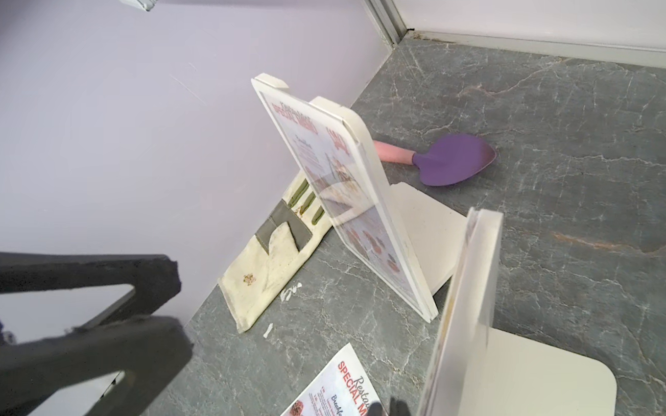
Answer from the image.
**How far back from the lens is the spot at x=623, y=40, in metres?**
0.33 metres

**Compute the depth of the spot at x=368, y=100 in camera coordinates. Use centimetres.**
58 centimetres

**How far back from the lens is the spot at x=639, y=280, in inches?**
9 inches

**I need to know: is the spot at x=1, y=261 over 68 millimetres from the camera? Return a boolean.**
True

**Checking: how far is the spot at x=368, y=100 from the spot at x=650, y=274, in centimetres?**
45 centimetres

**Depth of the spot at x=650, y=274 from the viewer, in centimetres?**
23 centimetres

